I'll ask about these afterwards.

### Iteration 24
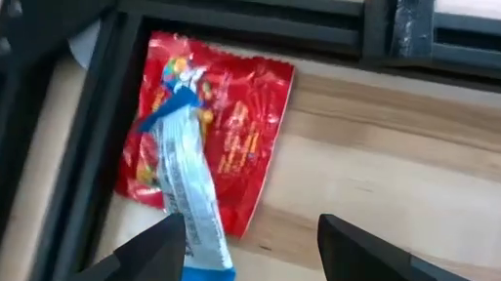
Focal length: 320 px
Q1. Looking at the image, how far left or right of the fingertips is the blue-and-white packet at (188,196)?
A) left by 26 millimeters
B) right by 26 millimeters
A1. A)

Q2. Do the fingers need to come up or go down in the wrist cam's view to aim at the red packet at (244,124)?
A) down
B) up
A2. B)

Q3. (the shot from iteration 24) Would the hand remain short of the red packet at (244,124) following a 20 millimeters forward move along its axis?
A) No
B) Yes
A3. B)


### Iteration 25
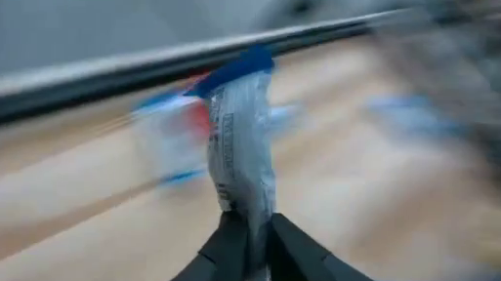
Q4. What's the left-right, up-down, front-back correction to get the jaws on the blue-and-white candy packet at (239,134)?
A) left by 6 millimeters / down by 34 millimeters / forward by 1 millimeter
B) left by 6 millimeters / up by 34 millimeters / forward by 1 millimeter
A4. B)

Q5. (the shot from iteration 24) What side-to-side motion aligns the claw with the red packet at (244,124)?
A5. Left by 2 millimeters.


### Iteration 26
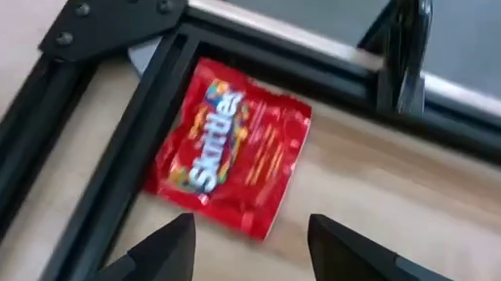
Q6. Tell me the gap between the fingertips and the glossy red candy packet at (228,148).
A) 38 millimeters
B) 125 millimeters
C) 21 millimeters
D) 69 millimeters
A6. D)

